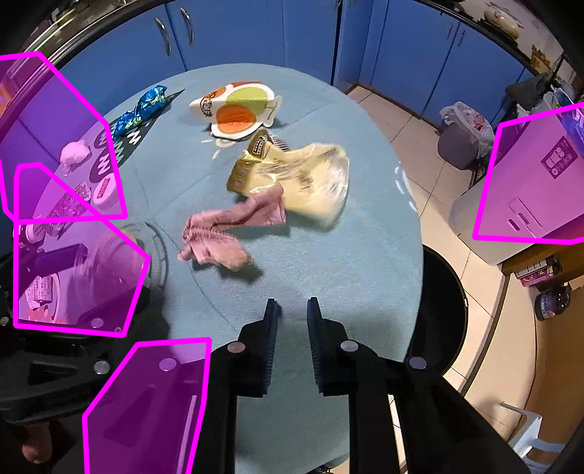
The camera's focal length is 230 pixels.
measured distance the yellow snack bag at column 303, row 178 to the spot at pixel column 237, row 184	0.042 m.
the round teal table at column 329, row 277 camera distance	0.136 m.
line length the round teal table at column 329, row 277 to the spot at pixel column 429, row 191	0.980 m.
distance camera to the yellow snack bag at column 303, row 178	0.129 m.
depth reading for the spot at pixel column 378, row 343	0.121 m.
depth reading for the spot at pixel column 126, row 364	0.115 m.
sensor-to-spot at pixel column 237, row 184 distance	0.135 m.
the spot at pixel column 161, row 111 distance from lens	0.214 m.
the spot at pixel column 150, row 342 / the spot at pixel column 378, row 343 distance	0.151 m.
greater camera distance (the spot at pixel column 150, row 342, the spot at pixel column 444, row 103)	The spot at pixel column 444, row 103.
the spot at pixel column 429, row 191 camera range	0.859 m.
